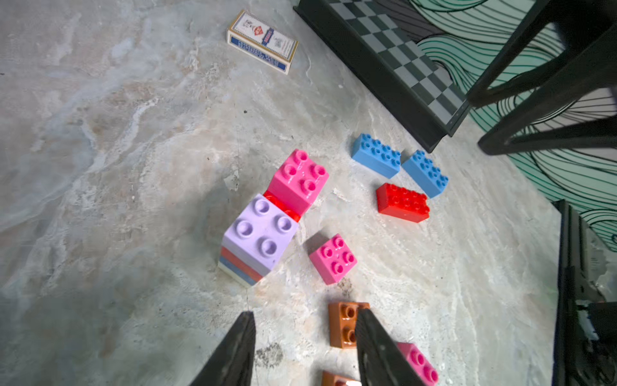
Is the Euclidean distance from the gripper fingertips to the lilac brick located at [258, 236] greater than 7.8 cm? No.
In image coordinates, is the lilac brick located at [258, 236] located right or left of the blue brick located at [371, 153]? left
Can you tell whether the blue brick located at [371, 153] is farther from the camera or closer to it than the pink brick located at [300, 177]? farther
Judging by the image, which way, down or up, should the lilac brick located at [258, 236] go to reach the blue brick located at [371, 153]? up
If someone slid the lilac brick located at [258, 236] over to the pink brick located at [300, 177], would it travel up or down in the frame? up
